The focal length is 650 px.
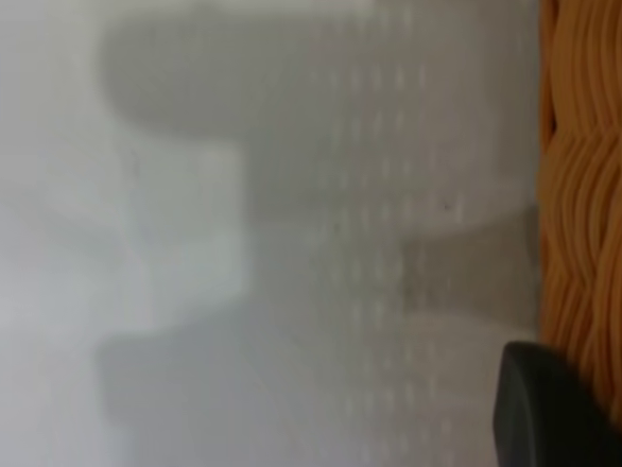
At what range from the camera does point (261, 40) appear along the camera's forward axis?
16.7 centimetres

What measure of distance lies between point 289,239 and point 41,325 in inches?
2.75

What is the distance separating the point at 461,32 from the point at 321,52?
0.036 metres

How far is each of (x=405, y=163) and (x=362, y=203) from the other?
0.051 ft

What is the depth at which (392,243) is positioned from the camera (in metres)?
0.177

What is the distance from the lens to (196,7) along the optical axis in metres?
0.166

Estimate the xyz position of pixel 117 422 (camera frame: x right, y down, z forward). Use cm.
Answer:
(-5.3, 5.2, 17.9)

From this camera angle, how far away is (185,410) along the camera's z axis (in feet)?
0.592

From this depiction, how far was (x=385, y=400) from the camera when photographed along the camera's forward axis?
0.184 meters

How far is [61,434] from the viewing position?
0.590 ft

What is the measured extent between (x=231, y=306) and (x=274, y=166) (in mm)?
40

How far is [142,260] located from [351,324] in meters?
0.059

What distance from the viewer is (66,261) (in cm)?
17.4

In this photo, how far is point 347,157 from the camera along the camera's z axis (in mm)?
173

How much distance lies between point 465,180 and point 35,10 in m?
0.118

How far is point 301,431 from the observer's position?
0.602ft

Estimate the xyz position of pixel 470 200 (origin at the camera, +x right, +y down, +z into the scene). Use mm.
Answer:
(43, -9, 176)

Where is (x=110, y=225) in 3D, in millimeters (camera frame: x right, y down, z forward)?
(-53, -2, 173)
